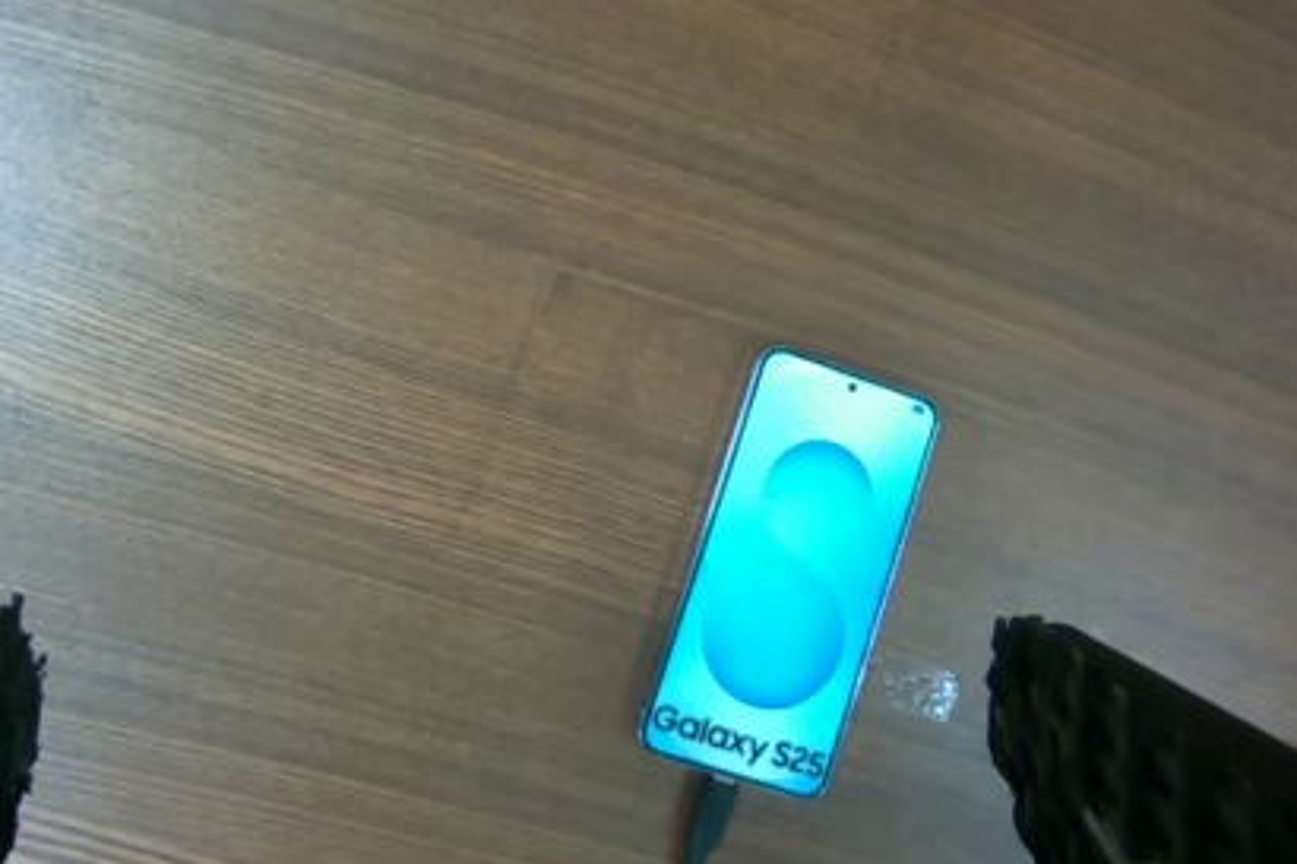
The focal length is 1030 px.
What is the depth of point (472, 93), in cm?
36.0
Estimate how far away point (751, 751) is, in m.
0.352
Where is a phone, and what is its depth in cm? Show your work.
Location: (830, 444)
Endpoints: (728, 777), (856, 372)
Size in the image = √((856 − 728)² + (777 − 372)²) = 425 px
Physical size ≈ 14.7 cm
Distance from the camera = focal length × physical size / size in the image = 1030 × 14.7 / 425 = 35.6 cm
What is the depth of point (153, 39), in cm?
34.6
